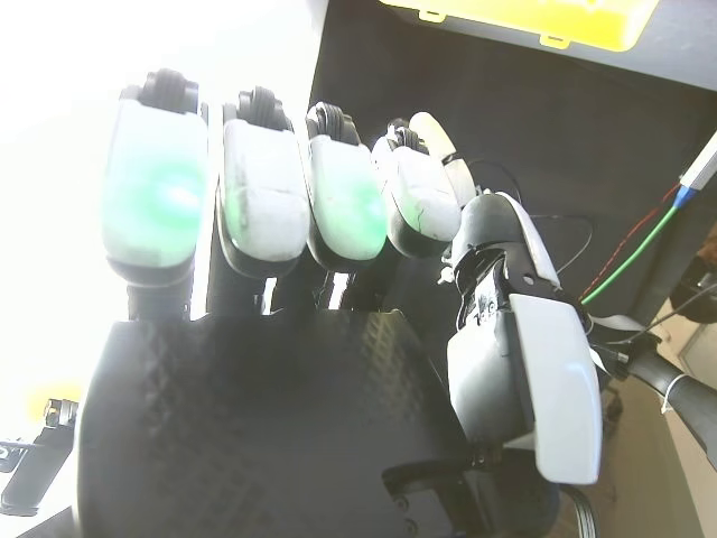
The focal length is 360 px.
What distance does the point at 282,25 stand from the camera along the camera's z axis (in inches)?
17.96

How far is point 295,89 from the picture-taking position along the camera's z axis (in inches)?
20.08

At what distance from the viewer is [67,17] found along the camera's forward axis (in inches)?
11.43

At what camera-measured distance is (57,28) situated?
0.289 m
